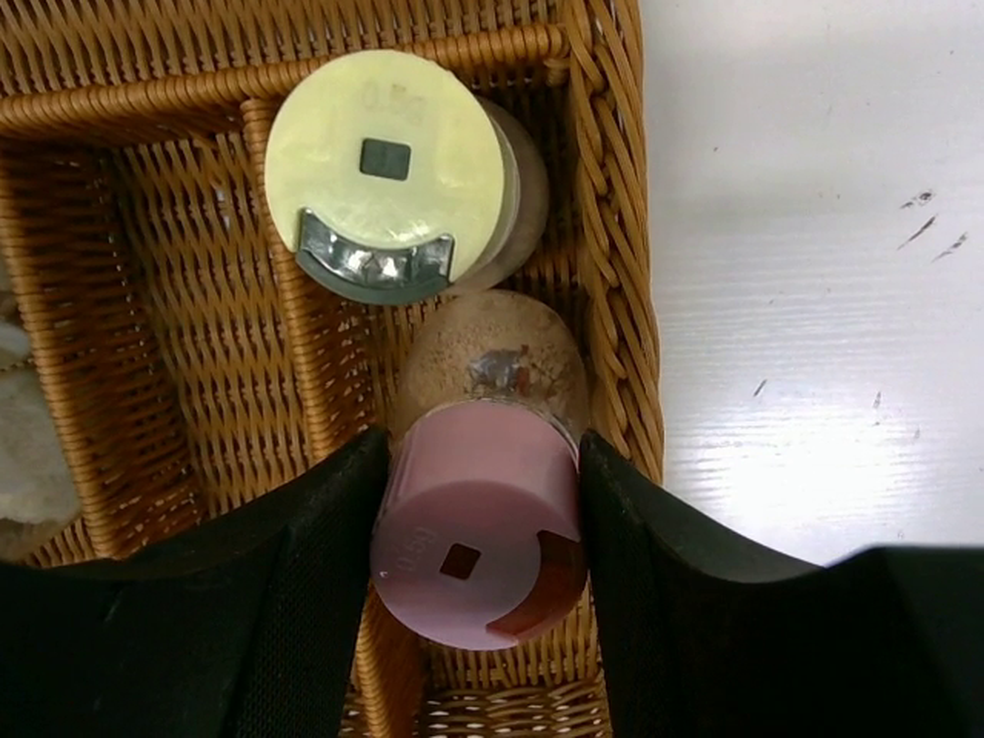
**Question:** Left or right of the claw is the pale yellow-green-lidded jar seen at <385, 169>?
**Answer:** Left

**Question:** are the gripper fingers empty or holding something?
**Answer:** holding something

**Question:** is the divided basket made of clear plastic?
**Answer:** No, the divided basket is brown and woven, like wicker.

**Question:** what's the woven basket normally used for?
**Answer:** storing and sorting small items

